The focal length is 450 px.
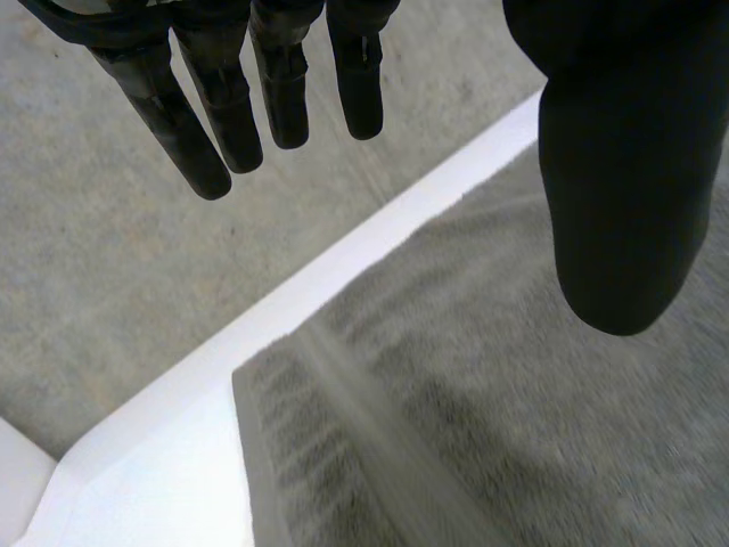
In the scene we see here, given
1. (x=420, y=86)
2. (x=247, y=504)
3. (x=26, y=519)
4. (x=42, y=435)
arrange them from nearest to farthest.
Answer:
(x=247, y=504), (x=26, y=519), (x=42, y=435), (x=420, y=86)

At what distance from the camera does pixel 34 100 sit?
507mm

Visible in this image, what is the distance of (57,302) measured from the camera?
552 mm

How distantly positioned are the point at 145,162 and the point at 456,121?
1.516 ft

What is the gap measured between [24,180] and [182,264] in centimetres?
19.9

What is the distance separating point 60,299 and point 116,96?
259mm

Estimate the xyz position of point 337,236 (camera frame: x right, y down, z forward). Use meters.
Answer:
(-0.042, -0.062, 0.677)

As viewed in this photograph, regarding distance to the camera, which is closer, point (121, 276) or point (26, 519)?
point (26, 519)

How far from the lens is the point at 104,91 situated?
1.736ft

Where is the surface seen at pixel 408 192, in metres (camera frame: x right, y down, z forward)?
(0.065, -0.130, 0.683)

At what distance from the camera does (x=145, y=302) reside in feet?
1.933

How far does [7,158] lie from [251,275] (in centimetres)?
31.0

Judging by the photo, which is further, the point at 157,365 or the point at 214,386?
the point at 157,365

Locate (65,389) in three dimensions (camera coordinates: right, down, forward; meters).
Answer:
(-0.387, 0.144, 0.571)

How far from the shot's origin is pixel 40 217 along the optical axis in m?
0.530

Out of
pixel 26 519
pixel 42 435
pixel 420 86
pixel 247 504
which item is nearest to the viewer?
pixel 247 504

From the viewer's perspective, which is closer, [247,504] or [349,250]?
[247,504]

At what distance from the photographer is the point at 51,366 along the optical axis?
0.561 metres

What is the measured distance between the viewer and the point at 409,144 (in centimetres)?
69.7

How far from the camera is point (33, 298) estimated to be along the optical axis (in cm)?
54.2

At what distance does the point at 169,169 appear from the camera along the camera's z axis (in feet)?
1.867

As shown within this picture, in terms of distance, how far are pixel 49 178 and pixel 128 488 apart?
0.374 m

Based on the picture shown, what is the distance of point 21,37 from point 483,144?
0.585 m
